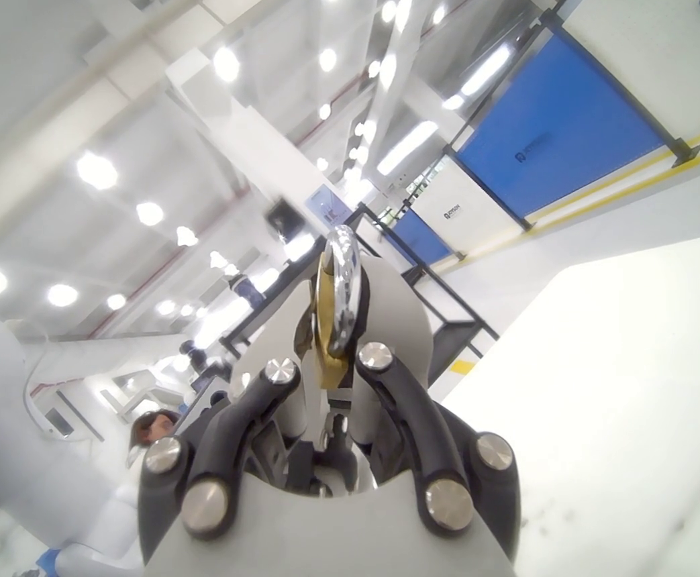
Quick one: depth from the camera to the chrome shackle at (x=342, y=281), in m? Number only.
0.11

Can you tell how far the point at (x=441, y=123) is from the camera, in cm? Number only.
566

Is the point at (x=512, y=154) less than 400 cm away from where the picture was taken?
yes

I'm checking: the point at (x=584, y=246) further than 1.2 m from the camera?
yes

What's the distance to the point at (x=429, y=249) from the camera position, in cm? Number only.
442

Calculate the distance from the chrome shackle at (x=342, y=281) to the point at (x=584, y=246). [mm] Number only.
2435

